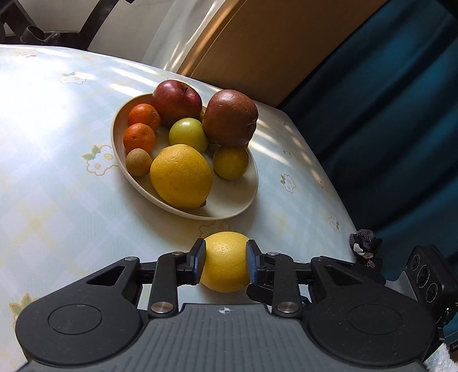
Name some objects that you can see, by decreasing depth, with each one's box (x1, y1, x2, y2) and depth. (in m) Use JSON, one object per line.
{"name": "black patterned scrunchie", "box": [349, 229, 382, 271], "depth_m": 0.375}
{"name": "white plate", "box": [111, 94, 258, 220], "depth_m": 0.263}
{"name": "yellow lemon", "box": [213, 146, 249, 180], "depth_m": 0.262}
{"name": "red apple", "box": [151, 80, 202, 128], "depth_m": 0.229}
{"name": "green fruit", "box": [169, 118, 208, 153], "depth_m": 0.226}
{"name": "brown round fruit", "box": [128, 103, 161, 131], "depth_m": 0.216}
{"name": "brown round fruit", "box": [202, 90, 258, 147], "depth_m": 0.213}
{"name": "yellow lemon", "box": [150, 144, 213, 209], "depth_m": 0.182}
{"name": "yellow lemon", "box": [200, 232, 249, 292], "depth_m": 0.146}

